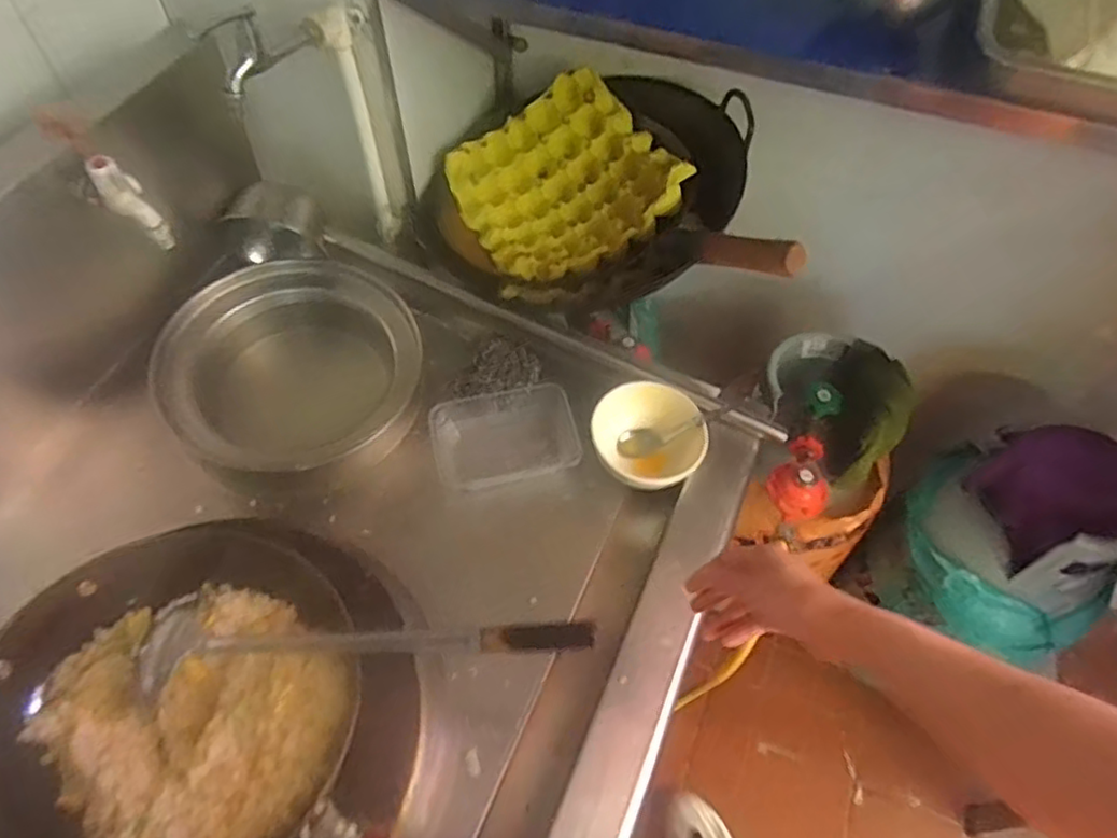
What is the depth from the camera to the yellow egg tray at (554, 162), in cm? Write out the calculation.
Opposite edges: (479, 255), (652, 136)
Physical span parallel to the image plane ≈ 29.2 cm
Apparent span = sqrt((652 - 479)^2 + (255 - 136)^2) = 210 px
Focal length ≈ 720 px
Depth = focal length * physical span / apparent span = 720 * 29.2 / 210 = 100.1 cm
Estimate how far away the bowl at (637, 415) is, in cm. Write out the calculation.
Opposite edges: (590, 434), (709, 434)
Physical span parallel to the image plane ≈ 14.5 cm
Apparent span = 709 - 590 = 119 px
Depth = focal length * physical span / apparent span = 720 * 14.5 / 119 = 87.7 cm
